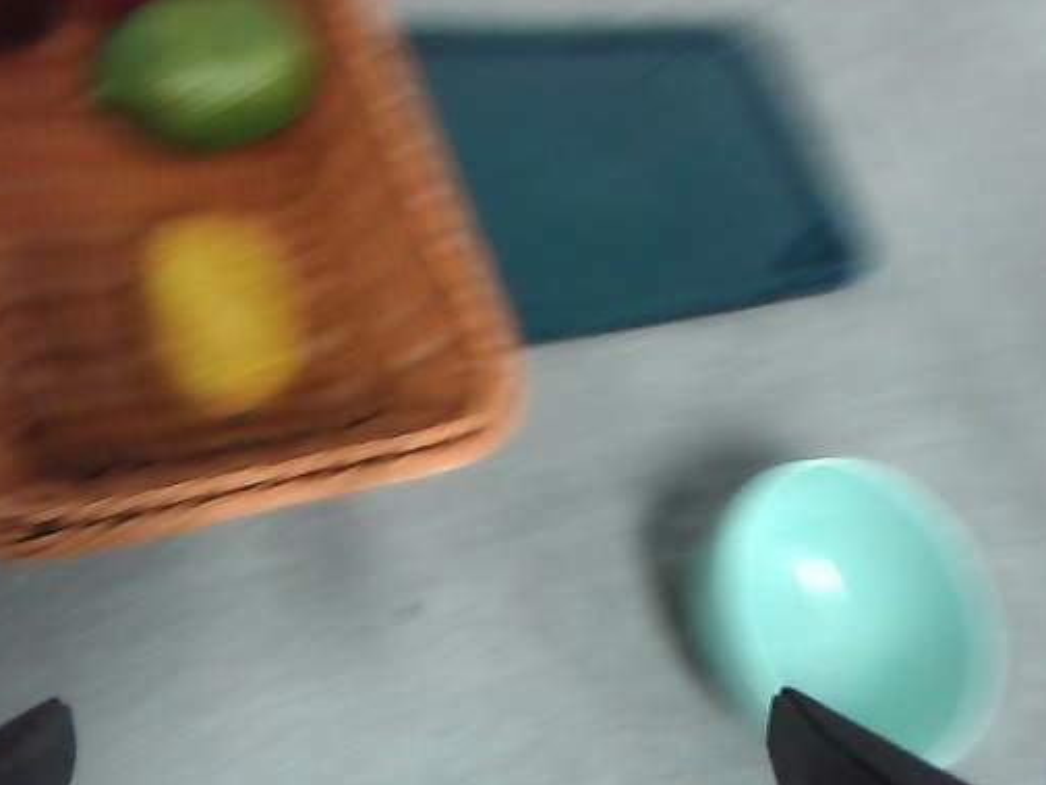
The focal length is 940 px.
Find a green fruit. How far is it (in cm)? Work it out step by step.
Position in the image: (206, 69)
Endpoints: (98, 72), (313, 72)
Size in the image = 313 − 98 = 215 px
Physical size ≈ 7.7 cm
Depth = focal length × physical size ÷ size in the image = 940 × 7.7 ÷ 215 = 33.7 cm
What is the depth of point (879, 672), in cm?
39.2
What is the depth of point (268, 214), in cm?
37.7
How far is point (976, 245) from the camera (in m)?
0.530
